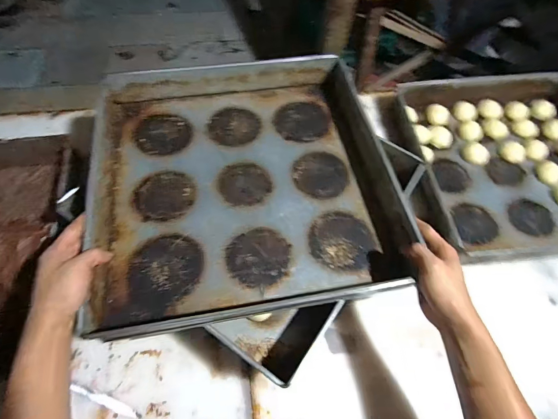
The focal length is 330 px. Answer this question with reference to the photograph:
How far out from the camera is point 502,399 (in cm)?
34.0

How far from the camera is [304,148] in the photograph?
0.547 m

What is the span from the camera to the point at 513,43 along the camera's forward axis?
4.161ft

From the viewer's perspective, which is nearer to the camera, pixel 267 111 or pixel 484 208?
pixel 267 111

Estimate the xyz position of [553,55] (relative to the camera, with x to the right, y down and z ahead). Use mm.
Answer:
(886, -496, 1096)

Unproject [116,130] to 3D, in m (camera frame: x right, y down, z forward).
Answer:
(-0.266, -0.129, 0.540)

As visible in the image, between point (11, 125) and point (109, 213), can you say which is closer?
point (109, 213)

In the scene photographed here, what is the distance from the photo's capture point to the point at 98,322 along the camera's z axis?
1.254 ft

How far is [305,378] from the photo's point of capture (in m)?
0.512

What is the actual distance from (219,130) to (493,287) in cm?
55.7

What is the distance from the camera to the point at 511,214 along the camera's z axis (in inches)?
26.70

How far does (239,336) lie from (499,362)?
0.309m

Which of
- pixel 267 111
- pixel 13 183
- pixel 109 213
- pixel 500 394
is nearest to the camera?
pixel 500 394

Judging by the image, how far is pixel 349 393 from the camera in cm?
50.1

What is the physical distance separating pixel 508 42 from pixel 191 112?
1338 mm

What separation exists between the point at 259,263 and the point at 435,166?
0.479 metres

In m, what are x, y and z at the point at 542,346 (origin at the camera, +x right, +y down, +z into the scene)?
(0.425, 0.221, 0.548)

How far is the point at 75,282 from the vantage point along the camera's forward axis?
35.1 centimetres

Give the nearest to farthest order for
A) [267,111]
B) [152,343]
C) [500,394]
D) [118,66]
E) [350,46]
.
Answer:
[500,394] → [152,343] → [267,111] → [350,46] → [118,66]

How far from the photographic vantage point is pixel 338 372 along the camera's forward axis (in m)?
0.516

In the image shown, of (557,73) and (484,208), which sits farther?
(557,73)

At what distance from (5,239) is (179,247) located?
28.4 centimetres

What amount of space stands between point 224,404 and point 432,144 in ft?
2.121
